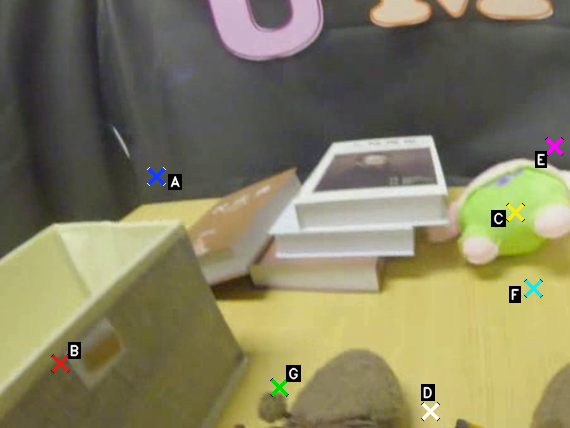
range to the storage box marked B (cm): 19.3
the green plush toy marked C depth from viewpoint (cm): 40.5
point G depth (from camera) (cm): 34.4
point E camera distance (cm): 68.9
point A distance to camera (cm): 112.3
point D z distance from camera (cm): 27.7
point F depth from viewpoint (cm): 37.9
